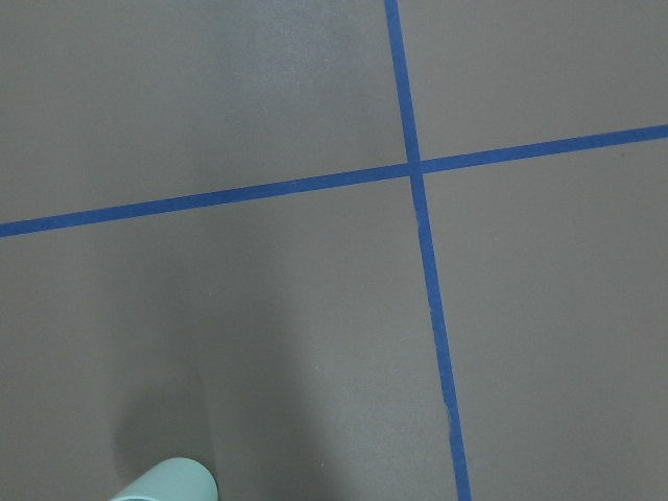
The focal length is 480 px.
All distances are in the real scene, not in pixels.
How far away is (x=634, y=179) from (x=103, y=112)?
0.412 meters

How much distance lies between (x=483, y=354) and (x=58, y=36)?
1.344 ft

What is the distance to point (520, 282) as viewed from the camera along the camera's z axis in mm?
369

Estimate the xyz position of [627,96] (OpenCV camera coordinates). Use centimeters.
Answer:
(22.7, -11.8, 37.0)

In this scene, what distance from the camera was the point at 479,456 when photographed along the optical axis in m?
0.366

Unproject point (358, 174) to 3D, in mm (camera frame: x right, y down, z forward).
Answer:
(19, -57, 370)

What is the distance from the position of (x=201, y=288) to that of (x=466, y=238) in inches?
8.10

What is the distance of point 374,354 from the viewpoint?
0.367m

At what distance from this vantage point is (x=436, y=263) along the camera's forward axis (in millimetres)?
369

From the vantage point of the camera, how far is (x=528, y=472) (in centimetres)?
36.6

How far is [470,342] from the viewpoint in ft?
1.206

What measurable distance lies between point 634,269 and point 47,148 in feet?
1.511

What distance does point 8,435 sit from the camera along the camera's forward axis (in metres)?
0.366

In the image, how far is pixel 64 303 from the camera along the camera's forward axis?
14.49 inches

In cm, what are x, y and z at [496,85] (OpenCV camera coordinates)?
(12.5, -12.6, 37.1)

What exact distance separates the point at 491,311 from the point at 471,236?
2.34 inches

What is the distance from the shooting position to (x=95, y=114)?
14.60 inches

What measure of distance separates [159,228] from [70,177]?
0.079 metres
